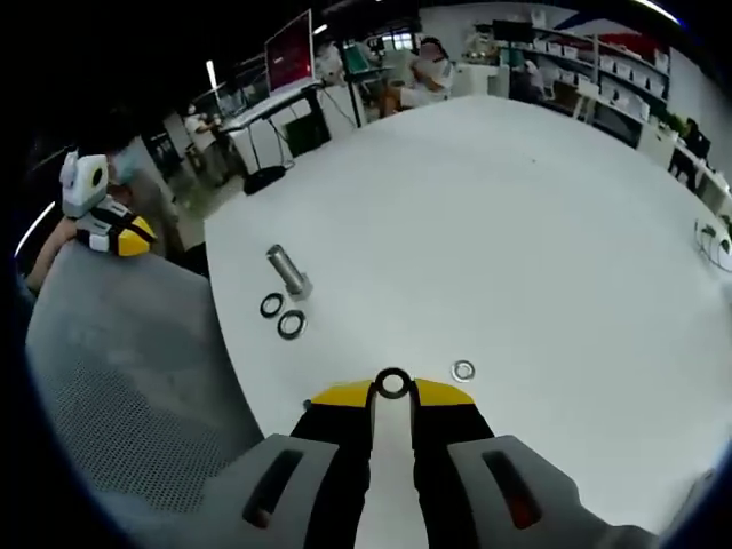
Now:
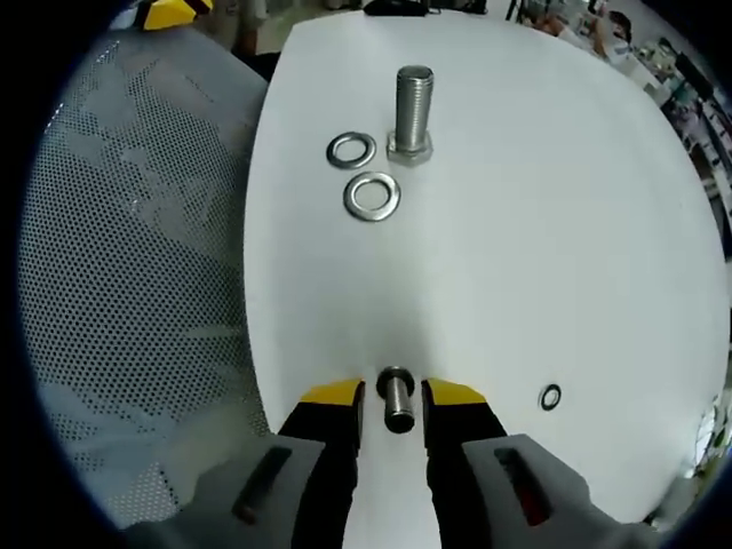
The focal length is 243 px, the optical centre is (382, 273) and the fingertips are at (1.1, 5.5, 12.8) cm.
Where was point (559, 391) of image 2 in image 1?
[469, 364]
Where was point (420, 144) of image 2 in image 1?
[302, 284]
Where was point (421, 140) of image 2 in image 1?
[302, 281]
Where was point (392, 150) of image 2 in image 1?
[291, 294]
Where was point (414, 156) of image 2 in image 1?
[302, 292]
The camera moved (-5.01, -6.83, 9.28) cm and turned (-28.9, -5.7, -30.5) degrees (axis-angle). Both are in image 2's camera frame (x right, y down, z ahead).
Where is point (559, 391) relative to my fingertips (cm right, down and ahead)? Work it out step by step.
In image 1: (469, 364)
Lens distortion: too large to triangulate
Estimated depth ≈ 12.1 cm
Right of the camera ≈ 12.4 cm
Down from the camera ≈ 8.2 cm
Offset = (right, down, depth) - fingertips = (12.4, 8.2, 12.1) - (1.1, 5.5, 12.8) = (11.3, 2.7, -0.7) cm
Between the fingers? no
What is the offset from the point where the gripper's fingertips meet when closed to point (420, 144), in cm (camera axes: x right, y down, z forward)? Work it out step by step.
In image 1: (302, 284)
Lens distortion: too large to triangulate
Estimated depth ≈ 14.1 cm
Right of the camera ≈ 2.5 cm
Down from the camera ≈ -8.4 cm
Offset = (right, down, depth) - fingertips = (2.5, -8.4, 14.1) - (1.1, 5.5, 12.8) = (1.4, -13.9, 1.3) cm
Between the fingers? no
